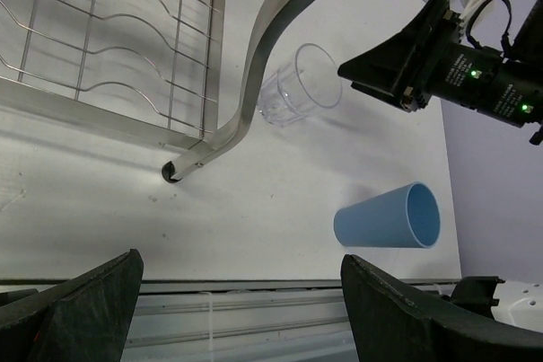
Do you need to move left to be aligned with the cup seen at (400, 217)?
nope
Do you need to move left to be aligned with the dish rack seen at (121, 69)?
yep
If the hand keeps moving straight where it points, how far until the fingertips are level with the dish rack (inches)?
10.8in
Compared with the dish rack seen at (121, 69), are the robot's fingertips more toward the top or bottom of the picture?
bottom
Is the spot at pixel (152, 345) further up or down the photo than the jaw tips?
down
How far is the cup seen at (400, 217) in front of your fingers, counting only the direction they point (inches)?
7.9in
